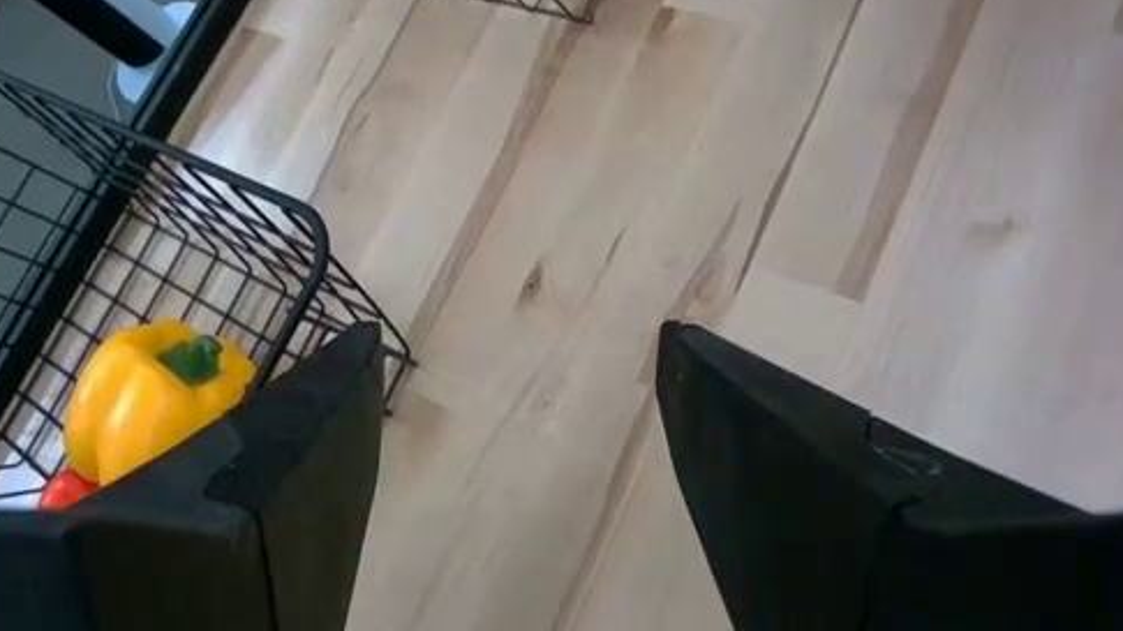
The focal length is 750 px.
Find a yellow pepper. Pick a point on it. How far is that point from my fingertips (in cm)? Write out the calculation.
Where the fingertips would meet: at (524, 352), depth ~ 11.0 cm
Yellow pepper: at (162, 377), depth ~ 33.0 cm
Forward = object depth - fingertip depth = 33.0 - 11.0 = 22.0 cm
Right of the fingertips ~ -13.9 cm
Down from the fingertips ~ 5.0 cm
Total distance = sqrt(forward**2 + right**2 + down**2) = sqrt(22.0**2 + (-13.9)**2 + 5.0**2) = 26.5 cm
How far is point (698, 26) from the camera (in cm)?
35.8
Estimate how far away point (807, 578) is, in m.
0.069
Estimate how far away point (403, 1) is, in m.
0.446
